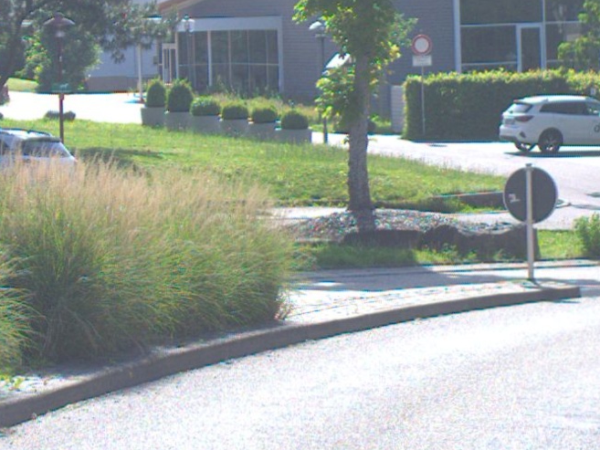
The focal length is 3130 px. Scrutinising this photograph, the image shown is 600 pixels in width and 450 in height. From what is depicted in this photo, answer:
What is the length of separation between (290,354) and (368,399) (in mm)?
3601

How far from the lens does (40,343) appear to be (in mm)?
16510

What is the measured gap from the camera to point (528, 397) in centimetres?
1897

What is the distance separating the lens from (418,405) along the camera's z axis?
60.3 feet

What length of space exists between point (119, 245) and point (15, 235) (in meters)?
0.64

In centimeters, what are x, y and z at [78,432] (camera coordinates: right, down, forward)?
(-115, 107, 1625)

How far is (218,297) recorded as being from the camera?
21.6 metres

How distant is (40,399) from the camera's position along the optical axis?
1707 centimetres

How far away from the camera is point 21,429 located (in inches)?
622

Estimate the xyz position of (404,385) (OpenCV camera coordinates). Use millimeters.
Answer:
(653, 1004, 19760)

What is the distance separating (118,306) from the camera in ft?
62.4

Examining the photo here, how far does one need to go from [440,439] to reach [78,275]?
3593 millimetres

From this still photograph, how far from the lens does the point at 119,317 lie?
19059 millimetres

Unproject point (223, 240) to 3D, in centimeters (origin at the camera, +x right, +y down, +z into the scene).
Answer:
(-53, 11, 2185)

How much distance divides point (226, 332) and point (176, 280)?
6.47ft

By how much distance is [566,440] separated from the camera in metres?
16.2
